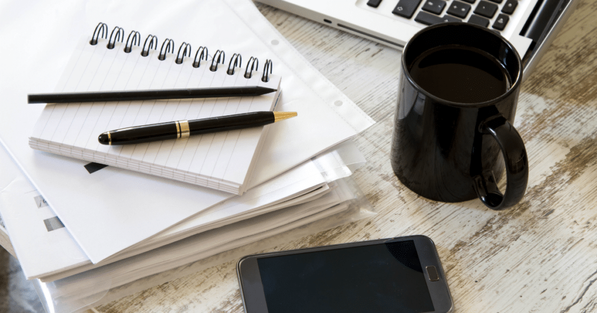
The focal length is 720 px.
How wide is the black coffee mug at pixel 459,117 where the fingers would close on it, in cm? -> Just about 6.7 cm.
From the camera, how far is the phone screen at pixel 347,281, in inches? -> 16.1 in or so.
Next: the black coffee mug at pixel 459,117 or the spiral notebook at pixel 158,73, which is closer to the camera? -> The black coffee mug sits closer.
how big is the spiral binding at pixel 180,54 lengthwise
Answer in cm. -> I'd put the spiral binding at pixel 180,54 at 11.8 cm.
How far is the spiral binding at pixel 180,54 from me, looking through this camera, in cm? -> The camera is 47.0 cm from the spiral binding at pixel 180,54.
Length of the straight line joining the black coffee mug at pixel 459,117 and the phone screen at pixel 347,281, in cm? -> That's roughly 11.2 cm.
